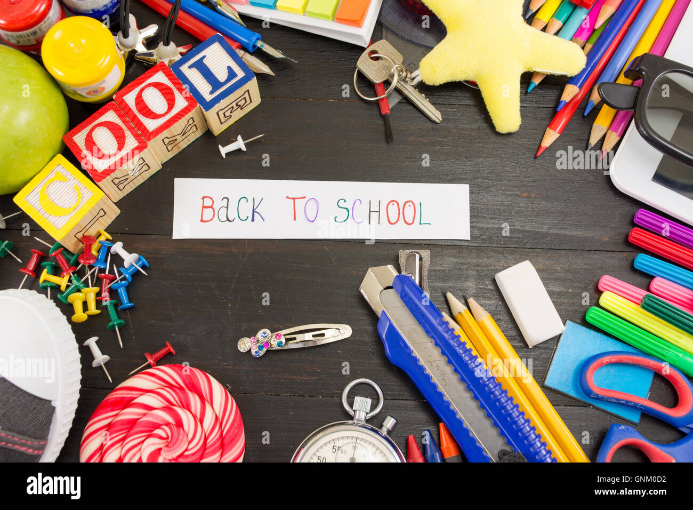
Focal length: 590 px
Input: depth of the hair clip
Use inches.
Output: approx. 10.0 inches
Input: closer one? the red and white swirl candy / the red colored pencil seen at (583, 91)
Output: the red and white swirl candy
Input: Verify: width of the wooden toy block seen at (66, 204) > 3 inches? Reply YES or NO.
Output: NO
